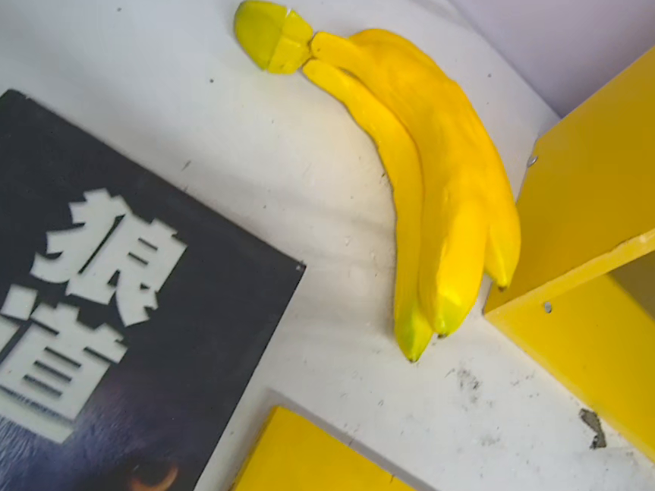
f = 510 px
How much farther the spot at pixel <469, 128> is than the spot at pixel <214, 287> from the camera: 0.063 m.
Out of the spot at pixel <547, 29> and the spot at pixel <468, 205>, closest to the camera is the spot at pixel <468, 205>.
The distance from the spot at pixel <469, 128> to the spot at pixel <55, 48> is 0.219 m.
